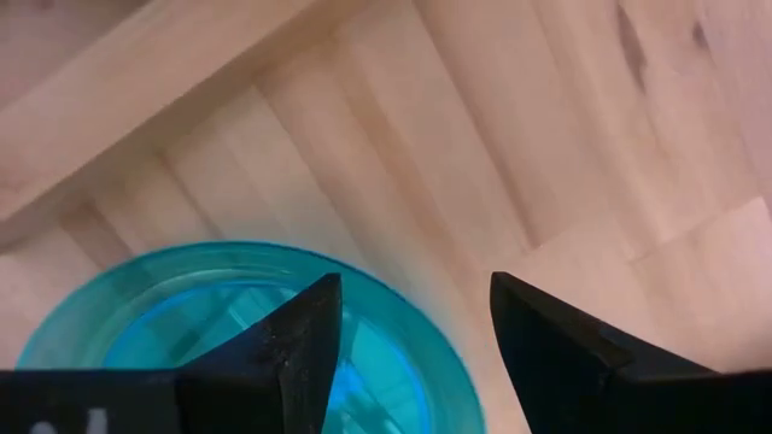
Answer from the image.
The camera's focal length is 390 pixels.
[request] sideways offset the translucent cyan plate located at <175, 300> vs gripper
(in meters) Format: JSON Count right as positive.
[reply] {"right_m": -0.081}
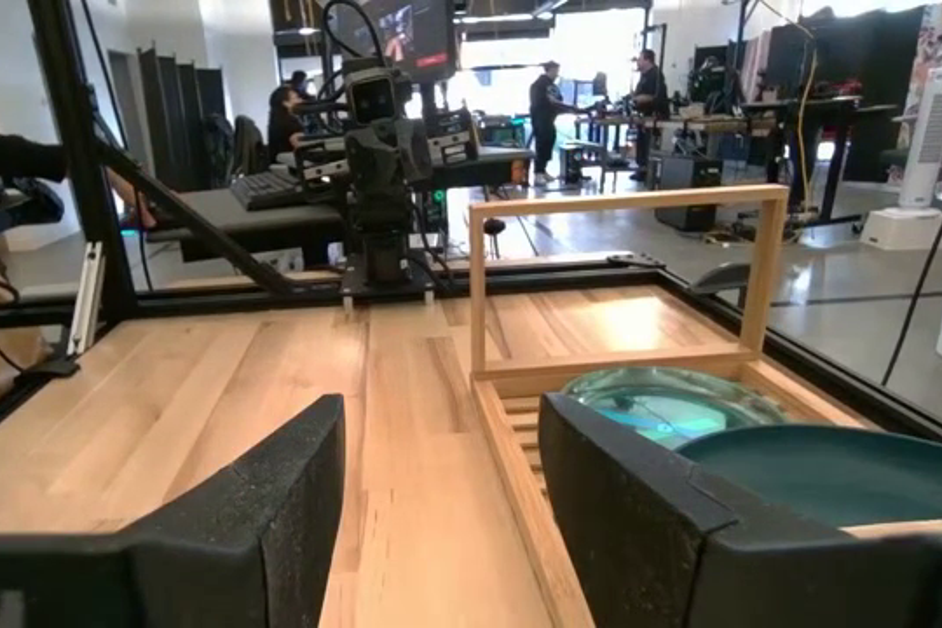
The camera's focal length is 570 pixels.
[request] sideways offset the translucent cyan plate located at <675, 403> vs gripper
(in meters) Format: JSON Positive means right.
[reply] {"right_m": 0.207}
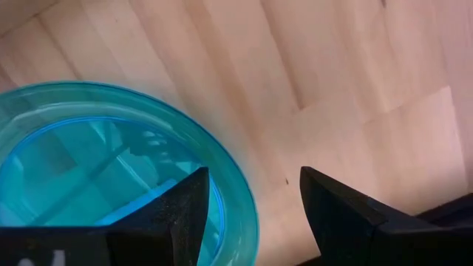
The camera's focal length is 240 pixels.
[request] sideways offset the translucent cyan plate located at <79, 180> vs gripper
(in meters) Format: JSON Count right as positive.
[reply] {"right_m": -0.095}
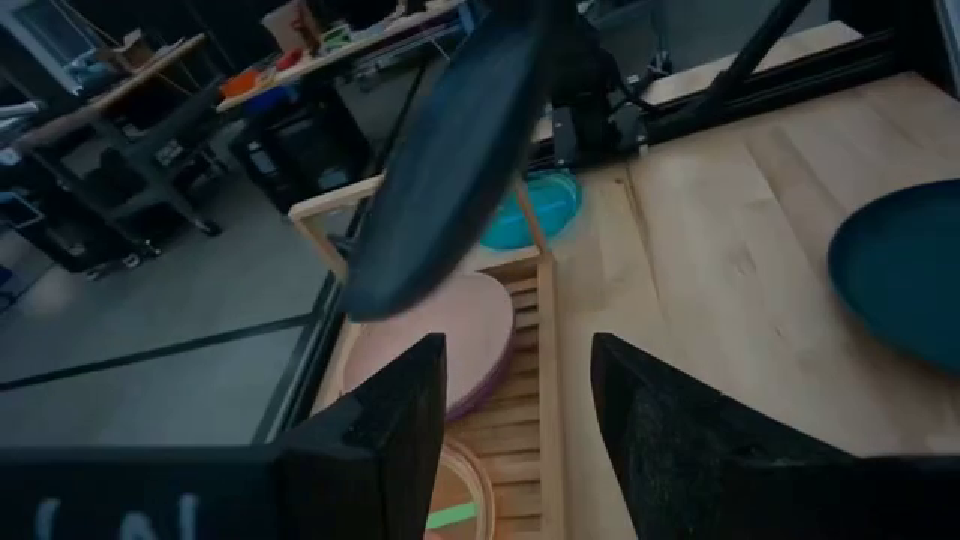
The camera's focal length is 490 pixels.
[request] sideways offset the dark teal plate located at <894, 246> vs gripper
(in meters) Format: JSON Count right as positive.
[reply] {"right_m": 0.331}
